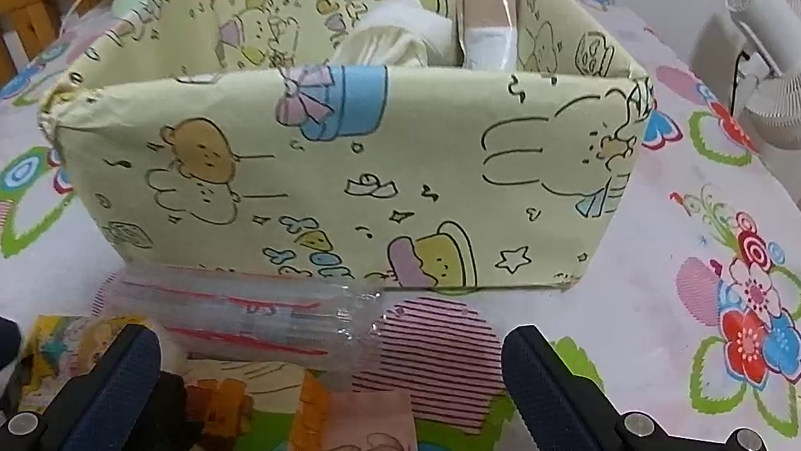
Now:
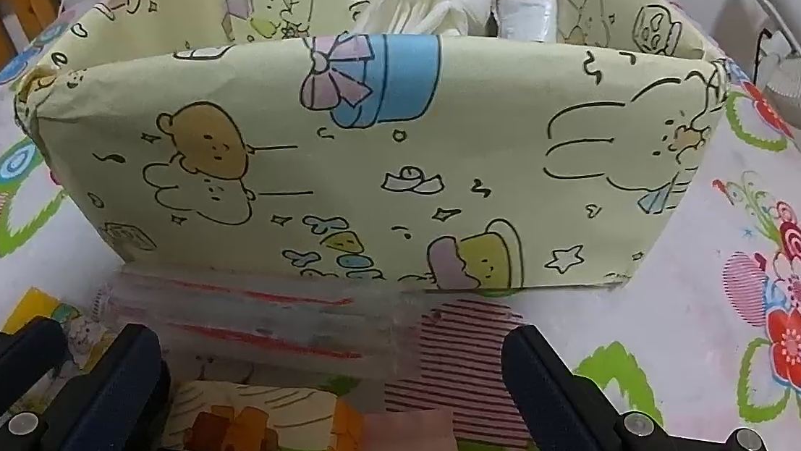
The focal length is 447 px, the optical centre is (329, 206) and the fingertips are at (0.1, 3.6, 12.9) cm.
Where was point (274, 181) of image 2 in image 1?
[255, 185]
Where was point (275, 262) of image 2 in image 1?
[256, 259]
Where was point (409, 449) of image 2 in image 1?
[370, 424]
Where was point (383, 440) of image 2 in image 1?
[347, 415]
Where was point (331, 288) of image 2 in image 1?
[305, 286]
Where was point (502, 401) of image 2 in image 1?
[459, 387]
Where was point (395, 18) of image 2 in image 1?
[365, 49]
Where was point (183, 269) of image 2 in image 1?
[176, 266]
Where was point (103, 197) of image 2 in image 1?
[110, 198]
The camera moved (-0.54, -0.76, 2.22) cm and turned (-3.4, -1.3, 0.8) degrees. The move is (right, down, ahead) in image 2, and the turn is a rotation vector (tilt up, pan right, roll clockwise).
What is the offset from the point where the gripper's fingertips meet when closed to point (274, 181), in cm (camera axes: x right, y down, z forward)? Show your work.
Same point in image 1: (255, 185)
Lens distortion: small
Without the rotation = (255, 185) rotated by (3.4, 1.3, -0.8) degrees = (265, 159)
Parallax in y = 159 - 181 = -22 px
Pixels from centre = 159 - 206 = -47 px
Depth = (focal length * move down - pixels from centre * move ahead) / parallax = (447 * (-0.76) - (-47) * 2.22) / (-22) = (-339.72 - (-104.34)) / (-22) = -235.38 / (-22) = 10.7 cm
Right of the camera = (x - centre x) * depth / focal length = (274 - 329) * 10.7 / 447 = -1.3 cm
Down from the camera = (y - centre y) * depth / focal length = (181 - 206) * 10.7 / 447 = -0.6 cm
Offset = (right, down, depth) - fingertips = (-1.3, -0.6, 10.7) - (0.1, 3.6, 12.9) = (-1.4, -4.2, -2.2) cm
Is that point where the fingertips would close? no
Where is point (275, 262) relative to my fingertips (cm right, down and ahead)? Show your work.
Same point in image 1: (256, 259)
Lens distortion: small
Without the rotation = (256, 259) rotated by (3.4, 1.3, -0.8) degrees = (267, 233)
Parallax in y = 233 - 262 = -29 px
Pixels from centre = 233 - 206 = 27 px
Depth = (focal length * move down - pixels from centre * move ahead) / parallax = (447 * (-0.76) - 27 * 2.22) / (-29) = (-339.72 - 59.94) / (-29) = -399.66 / (-29) = 13.8 cm
Right of the camera = (x - centre x) * depth / focal length = (275 - 329) * 13.8 / 447 = -1.7 cm
Down from the camera = (y - centre y) * depth / focal length = (262 - 206) * 13.8 / 447 = 1.7 cm
Offset = (right, down, depth) - fingertips = (-1.7, 1.7, 13.8) - (0.1, 3.6, 12.9) = (-1.8, -1.9, 0.9) cm
Is that point where the fingertips would close? maybe
